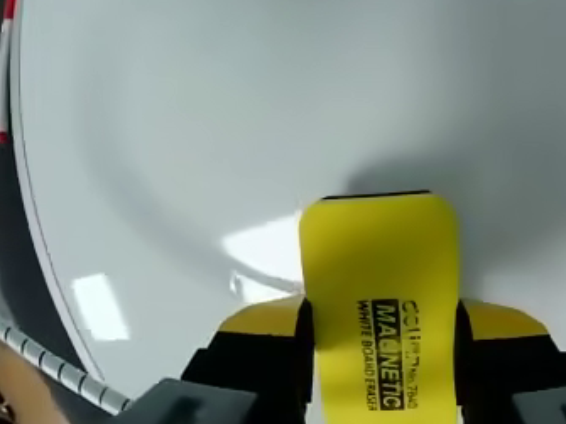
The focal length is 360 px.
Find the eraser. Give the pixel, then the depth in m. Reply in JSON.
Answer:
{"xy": [377, 318], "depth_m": 0.098}

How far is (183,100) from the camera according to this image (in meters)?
0.170

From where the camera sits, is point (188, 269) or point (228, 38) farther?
point (188, 269)

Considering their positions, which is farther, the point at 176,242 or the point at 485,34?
the point at 176,242

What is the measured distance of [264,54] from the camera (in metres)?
0.155

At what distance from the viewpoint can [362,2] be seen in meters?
0.138

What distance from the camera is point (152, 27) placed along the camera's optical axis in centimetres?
17.2

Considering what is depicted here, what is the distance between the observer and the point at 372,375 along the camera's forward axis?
0.100 metres

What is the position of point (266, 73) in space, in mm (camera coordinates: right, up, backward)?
(-10, 62, -156)

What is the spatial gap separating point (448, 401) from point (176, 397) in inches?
3.22

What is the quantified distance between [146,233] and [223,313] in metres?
0.059

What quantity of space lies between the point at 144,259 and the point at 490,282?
6.99 inches

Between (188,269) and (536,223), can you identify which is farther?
(188,269)

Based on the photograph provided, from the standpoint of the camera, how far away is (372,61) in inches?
5.54

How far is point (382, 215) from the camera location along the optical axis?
0.096 meters

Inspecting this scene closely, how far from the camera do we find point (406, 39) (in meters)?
0.135

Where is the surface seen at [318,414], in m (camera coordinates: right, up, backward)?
(0.011, -0.110, -0.171)

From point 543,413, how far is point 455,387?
4.9 cm
